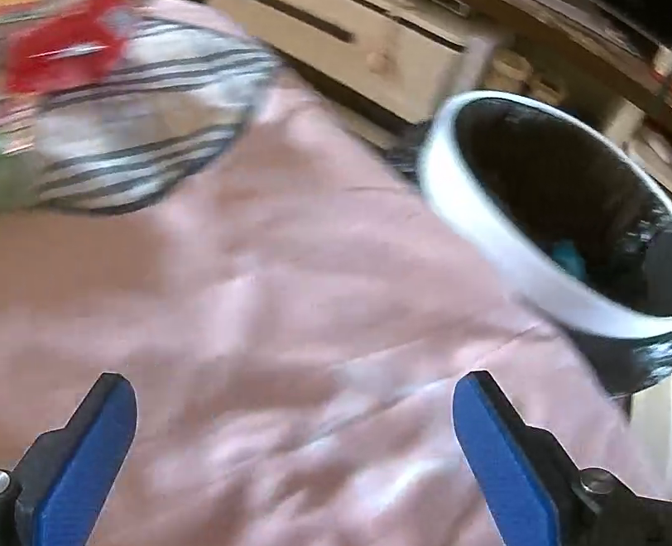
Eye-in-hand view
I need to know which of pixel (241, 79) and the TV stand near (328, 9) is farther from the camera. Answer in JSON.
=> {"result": "TV stand near (328, 9)"}
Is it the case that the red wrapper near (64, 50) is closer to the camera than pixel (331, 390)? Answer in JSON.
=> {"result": false}
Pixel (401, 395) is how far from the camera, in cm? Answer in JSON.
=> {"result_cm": 18.6}
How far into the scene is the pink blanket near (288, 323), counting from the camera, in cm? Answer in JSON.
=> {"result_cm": 19.3}
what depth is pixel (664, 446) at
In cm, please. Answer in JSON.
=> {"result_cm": 68.2}
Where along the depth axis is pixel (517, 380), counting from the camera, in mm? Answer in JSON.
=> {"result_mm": 201}
